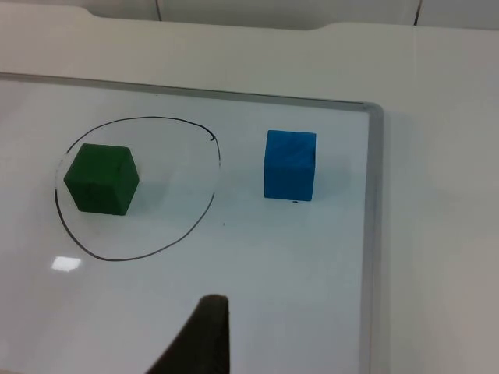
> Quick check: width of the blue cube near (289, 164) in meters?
0.048m wide.
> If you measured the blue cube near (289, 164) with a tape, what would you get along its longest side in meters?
That's around 0.069m.
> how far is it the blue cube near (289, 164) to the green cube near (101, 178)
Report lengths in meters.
It comes to 0.175m.
